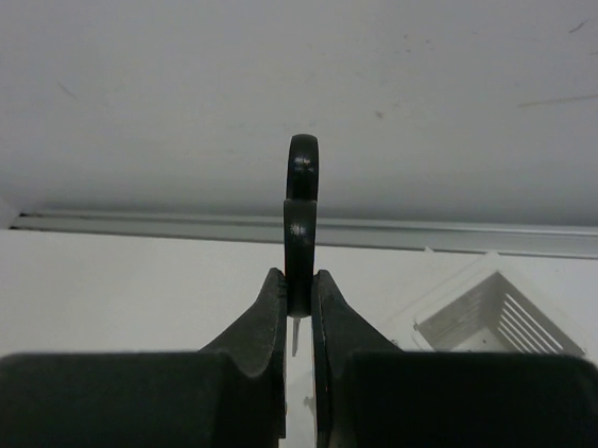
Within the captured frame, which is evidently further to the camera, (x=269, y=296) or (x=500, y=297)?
(x=500, y=297)

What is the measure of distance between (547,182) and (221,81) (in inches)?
14.32

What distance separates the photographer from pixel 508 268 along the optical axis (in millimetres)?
298

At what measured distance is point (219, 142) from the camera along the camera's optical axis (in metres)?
0.520

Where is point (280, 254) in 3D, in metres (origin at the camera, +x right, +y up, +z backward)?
(-0.022, -0.038, -0.524)

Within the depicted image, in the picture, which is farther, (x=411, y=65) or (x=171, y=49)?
(x=171, y=49)

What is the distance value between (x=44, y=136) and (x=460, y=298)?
606mm

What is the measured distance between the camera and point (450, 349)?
37.5 centimetres

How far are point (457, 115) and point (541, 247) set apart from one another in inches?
6.95

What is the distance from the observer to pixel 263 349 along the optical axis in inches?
3.13

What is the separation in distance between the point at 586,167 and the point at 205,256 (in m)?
0.449

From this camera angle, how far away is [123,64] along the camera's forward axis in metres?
0.462

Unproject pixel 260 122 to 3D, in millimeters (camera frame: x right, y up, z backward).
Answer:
(-44, 116, -477)

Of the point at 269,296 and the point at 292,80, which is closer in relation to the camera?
the point at 269,296

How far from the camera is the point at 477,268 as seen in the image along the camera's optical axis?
0.996 ft

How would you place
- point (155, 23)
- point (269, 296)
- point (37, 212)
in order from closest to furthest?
point (269, 296)
point (155, 23)
point (37, 212)

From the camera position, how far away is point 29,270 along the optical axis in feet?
2.109

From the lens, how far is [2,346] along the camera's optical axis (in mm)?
565

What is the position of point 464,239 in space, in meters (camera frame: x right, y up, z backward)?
(0.192, -0.018, -0.479)

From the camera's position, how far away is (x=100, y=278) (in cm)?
58.8

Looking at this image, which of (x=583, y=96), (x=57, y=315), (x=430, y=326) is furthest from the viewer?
(x=57, y=315)

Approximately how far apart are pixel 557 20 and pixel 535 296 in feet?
0.701

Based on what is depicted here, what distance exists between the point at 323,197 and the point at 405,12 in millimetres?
258
